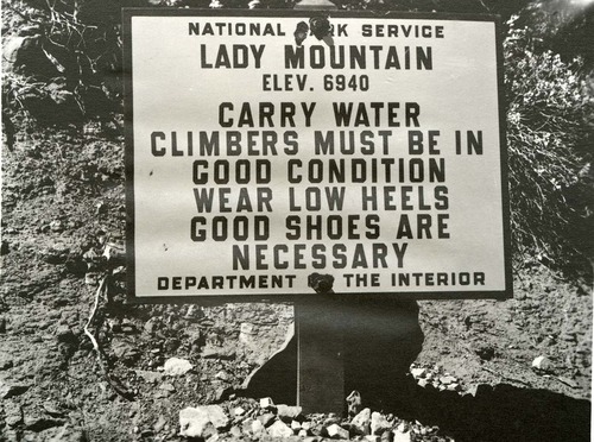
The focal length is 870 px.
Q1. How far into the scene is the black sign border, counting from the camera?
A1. About 1.20 metres.

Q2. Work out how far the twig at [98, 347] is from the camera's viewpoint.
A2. About 1.19 metres.

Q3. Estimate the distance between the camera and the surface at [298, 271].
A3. About 1.20 metres.

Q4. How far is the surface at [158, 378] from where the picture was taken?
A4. About 1.20 metres.

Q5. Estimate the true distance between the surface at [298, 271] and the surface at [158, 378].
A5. About 0.24 metres.

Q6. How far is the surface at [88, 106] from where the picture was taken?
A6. About 1.21 metres.

